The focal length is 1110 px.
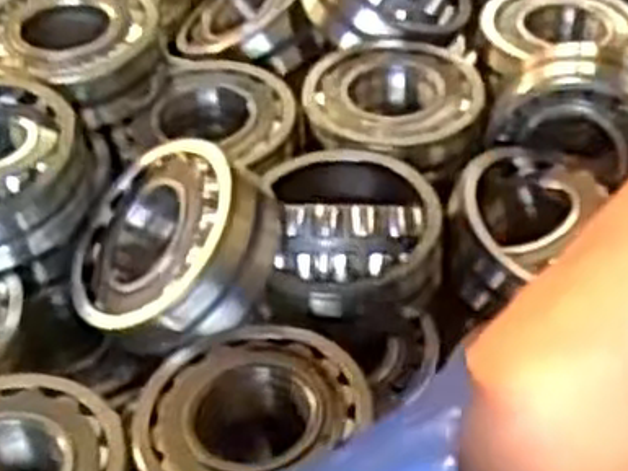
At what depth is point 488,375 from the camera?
0.359 metres

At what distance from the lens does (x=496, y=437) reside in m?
0.357

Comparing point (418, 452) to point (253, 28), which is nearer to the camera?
point (418, 452)

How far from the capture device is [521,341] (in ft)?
1.168

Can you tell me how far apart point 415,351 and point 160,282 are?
5.85 inches

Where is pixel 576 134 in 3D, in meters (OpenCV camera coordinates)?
(0.180, -0.070, 0.761)

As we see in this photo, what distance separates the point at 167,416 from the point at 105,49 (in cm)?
27.6

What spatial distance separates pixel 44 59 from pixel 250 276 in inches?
8.48

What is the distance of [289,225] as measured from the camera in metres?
0.623

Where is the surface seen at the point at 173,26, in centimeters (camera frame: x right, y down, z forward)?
(-11.7, -17.4, 93.5)

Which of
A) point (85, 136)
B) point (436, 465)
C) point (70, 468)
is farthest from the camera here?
point (85, 136)

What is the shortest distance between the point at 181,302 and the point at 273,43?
12.54 inches

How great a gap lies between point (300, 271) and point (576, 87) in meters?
0.215

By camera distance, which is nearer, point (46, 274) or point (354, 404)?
point (354, 404)

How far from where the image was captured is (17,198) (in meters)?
0.610

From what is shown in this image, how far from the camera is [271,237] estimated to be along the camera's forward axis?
61.8 centimetres

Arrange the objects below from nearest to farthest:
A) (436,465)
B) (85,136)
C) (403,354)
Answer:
1. (436,465)
2. (403,354)
3. (85,136)

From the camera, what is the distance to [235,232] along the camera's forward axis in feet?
1.976

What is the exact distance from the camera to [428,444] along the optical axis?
32.5 centimetres

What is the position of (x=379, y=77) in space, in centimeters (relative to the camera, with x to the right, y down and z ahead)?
(4.4, -10.6, 74.7)

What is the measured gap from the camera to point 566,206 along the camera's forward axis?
0.696 m

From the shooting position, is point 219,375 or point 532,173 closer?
point 219,375

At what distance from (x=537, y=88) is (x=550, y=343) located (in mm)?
372
